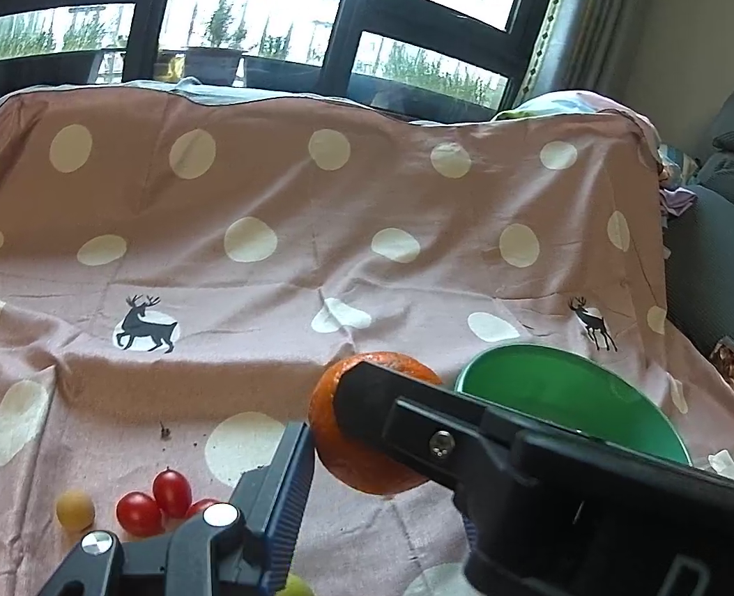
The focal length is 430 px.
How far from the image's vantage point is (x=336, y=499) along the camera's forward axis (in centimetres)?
26.4

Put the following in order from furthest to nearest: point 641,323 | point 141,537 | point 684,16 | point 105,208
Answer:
point 684,16, point 641,323, point 105,208, point 141,537

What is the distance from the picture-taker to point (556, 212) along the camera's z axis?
0.63m

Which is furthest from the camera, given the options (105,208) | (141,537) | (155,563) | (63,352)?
(105,208)

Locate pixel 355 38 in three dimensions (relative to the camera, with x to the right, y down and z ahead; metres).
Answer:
(-0.041, -0.766, 1.095)

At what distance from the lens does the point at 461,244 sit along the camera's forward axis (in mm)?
621

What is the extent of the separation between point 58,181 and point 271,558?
0.61m

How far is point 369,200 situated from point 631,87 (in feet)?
3.92

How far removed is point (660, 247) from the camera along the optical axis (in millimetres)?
639

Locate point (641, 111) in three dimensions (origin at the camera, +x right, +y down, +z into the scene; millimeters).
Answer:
(905, -646, 1120)

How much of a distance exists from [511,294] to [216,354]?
0.42m

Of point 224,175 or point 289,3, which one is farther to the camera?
point 289,3

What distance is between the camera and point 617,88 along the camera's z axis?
3.688ft

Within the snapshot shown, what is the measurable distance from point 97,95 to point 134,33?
619 millimetres

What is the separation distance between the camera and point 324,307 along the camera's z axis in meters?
0.45

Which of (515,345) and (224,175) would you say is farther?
(224,175)

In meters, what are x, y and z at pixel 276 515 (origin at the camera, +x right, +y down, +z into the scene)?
(-0.019, 0.044, 0.078)

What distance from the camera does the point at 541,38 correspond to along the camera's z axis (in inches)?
44.03

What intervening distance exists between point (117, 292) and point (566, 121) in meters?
0.74

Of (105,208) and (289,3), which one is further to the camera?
(289,3)

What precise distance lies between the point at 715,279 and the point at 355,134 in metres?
0.70

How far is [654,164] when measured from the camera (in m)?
0.62

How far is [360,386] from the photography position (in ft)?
0.32
